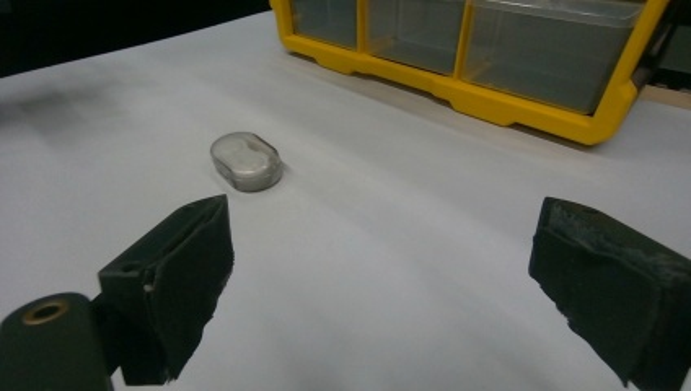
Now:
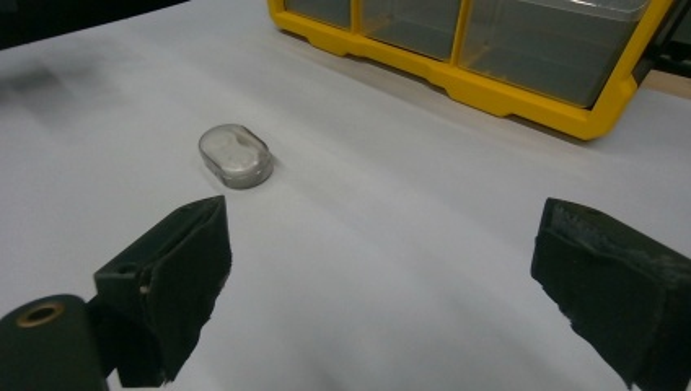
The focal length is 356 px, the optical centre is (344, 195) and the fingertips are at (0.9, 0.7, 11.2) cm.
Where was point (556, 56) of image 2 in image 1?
[556, 66]
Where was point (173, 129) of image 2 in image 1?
[184, 139]
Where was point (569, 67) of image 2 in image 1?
[569, 76]
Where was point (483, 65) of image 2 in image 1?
[485, 79]
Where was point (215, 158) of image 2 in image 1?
[227, 162]
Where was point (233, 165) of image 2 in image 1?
[243, 168]
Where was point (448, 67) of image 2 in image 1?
[452, 81]
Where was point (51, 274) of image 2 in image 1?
[57, 273]
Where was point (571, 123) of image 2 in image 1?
[574, 128]
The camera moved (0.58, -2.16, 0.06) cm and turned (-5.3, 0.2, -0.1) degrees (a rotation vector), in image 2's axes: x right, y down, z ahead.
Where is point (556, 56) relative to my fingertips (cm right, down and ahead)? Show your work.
Same point in image 1: (556, 66)
Lens distortion: small
With the camera's turn undone = (556, 66) rotated by (5.3, -0.2, 0.1) degrees = (563, 28)
Parallax in y = 28 - 56 = -28 px
Pixels from centre = 28 - 195 = -167 px
Depth = (focal length × move down - pixels from centre × move ahead) / parallax = (356 × (-2.16) - (-167) × 0.06) / (-28) = (-768.96 - (-10.02)) / (-28) = -758.94 / (-28) = 27.1 cm
Right of the camera ≈ 16.3 cm
Down from the camera ≈ -10.7 cm
From the fingertips = (right, down, depth) - fingertips = (16.3, -10.7, 27.1) - (0.9, 0.7, 11.2) = (15.4, -11.4, 15.9) cm
Between the fingers? no
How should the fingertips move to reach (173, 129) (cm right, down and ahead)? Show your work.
Same point in image 1: (184, 139)
Lens distortion: small
With the camera's turn undone = (184, 139) rotated by (5.3, -0.2, 0.1) degrees = (180, 104)
Parallax in y = 104 - 129 = -25 px
Pixels from centre = 104 - 195 = -91 px
Depth = (focal length × move down - pixels from centre × move ahead) / parallax = (356 × (-2.16) - (-91) × 0.06) / (-25) = (-768.96 - (-5.46)) / (-25) = -763.5 / (-25) = 30.5 cm
Right of the camera = (x - centre x) × depth / focal length = (173 - 344) × 30.5 / 356 = -14.7 cm
Down from the camera = (y - centre y) × depth / focal length = (129 - 195) × 30.5 / 356 = -5.7 cm
From the fingertips = (right, down, depth) - fingertips = (-14.7, -5.7, 30.5) - (0.9, 0.7, 11.2) = (-15.6, -6.4, 19.3) cm
Between the fingers? no
